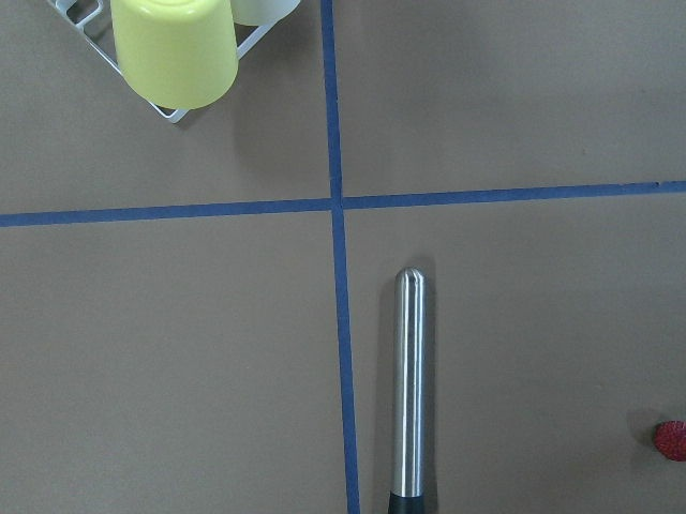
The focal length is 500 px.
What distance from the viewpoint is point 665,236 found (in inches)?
16.02

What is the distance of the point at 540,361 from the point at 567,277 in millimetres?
71

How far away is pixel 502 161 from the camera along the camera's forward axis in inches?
15.98

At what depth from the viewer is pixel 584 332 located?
0.404m

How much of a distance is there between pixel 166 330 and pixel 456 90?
0.995 ft

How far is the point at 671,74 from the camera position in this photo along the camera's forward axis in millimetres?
410

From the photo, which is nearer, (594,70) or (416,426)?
(416,426)

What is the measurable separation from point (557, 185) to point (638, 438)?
21.5 centimetres

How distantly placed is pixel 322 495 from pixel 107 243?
0.264 metres

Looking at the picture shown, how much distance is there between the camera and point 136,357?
15.61 inches

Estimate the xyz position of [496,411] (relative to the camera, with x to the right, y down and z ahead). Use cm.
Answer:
(12.3, 12.2, 40.1)

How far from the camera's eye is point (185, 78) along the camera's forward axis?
0.295 metres

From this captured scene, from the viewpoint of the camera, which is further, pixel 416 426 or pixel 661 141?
pixel 661 141

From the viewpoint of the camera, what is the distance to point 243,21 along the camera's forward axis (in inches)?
12.80

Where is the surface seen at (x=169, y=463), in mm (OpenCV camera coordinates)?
(-138, 161, 395)

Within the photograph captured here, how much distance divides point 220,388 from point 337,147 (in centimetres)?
21.5

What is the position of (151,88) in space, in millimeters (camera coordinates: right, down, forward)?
(-117, -105, 303)

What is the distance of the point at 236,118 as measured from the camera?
0.402 metres

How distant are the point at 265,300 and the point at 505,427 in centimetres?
21.8

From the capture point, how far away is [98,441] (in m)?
0.394
